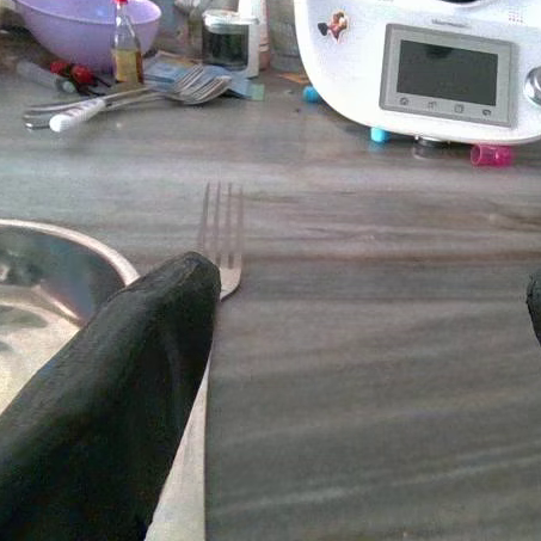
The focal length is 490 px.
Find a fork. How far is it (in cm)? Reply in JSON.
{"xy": [219, 238], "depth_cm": 26.7}
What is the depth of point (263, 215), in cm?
29.8
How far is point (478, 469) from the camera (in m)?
0.16
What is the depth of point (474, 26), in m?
0.45
